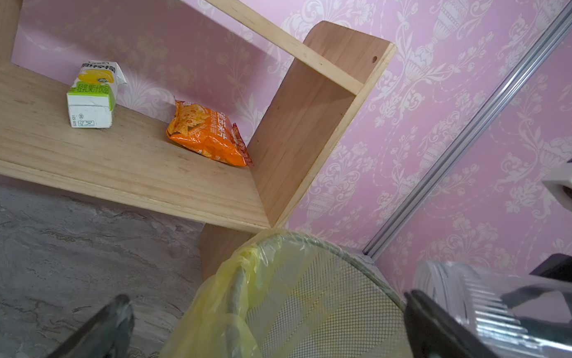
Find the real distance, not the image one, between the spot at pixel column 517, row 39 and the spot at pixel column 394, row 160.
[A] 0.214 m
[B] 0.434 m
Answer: B
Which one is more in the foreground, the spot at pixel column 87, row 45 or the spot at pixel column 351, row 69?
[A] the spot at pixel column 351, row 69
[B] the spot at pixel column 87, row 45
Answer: A
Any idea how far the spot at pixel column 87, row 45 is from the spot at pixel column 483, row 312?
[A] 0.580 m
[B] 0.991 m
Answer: A
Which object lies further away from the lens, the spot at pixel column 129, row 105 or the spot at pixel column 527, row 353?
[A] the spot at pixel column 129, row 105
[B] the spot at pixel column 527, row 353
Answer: A
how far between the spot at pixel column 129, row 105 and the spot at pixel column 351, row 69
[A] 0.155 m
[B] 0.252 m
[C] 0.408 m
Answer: C
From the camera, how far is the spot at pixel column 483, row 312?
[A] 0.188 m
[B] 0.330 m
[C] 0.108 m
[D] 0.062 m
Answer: A
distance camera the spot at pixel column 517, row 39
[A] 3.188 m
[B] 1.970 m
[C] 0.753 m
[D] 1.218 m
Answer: C
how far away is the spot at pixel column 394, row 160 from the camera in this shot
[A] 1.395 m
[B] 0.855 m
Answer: B
